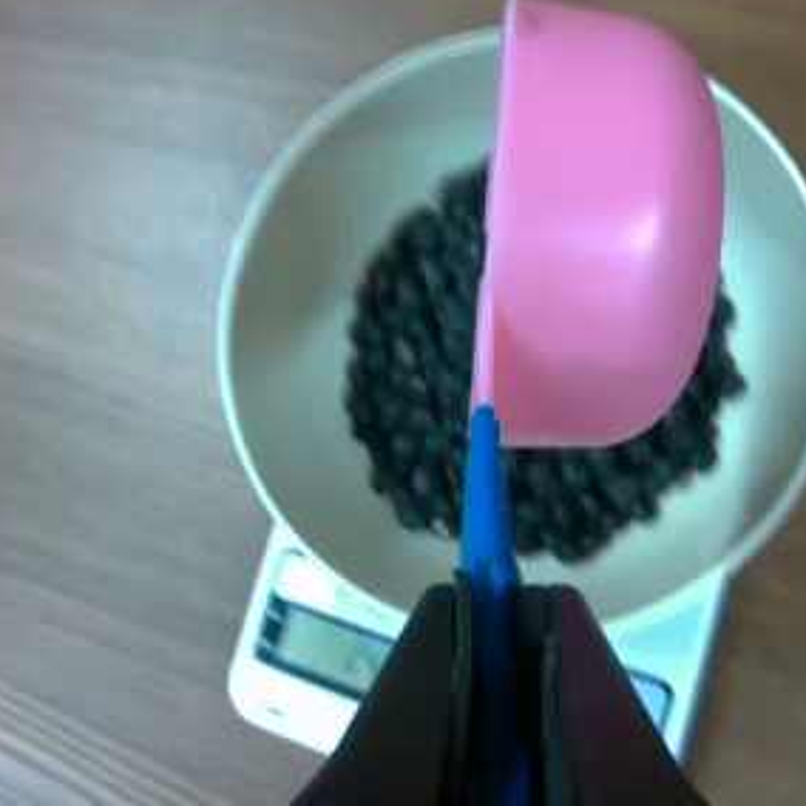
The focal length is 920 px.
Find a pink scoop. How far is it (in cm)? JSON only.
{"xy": [608, 151], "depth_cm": 12.7}
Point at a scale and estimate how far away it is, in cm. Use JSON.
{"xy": [319, 634], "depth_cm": 31.7}
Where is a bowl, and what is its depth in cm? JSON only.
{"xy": [398, 129], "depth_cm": 28.7}
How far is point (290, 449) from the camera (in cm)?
26.7
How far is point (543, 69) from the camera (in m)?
0.13
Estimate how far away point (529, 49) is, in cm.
13.3
